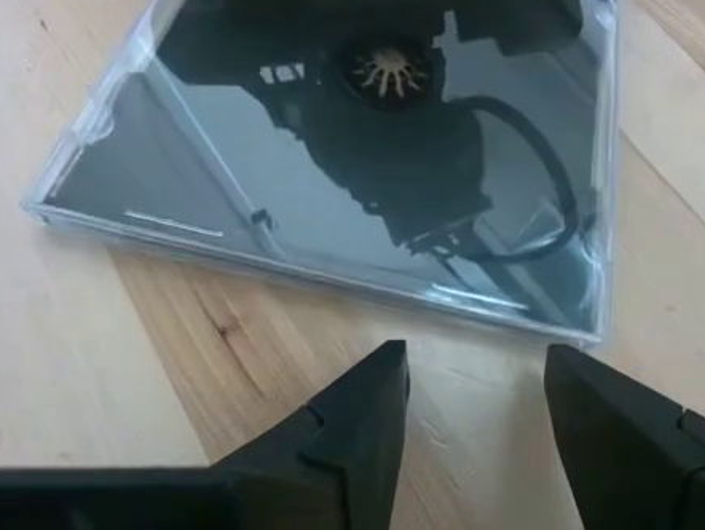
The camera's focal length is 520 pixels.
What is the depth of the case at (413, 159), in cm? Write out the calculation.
Actual size: about 14.0 cm
Edge pixels: (52, 153), (614, 163)
Size in the image = sqrt((614 - 52)^2 + (163 - 153)^2) = 562 px
Distance = focal length * actual size / size in the image = 520 * 14.0 / 562 = 13.0 cm
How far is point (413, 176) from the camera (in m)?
0.130
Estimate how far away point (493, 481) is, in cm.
10.5
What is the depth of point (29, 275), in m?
0.107
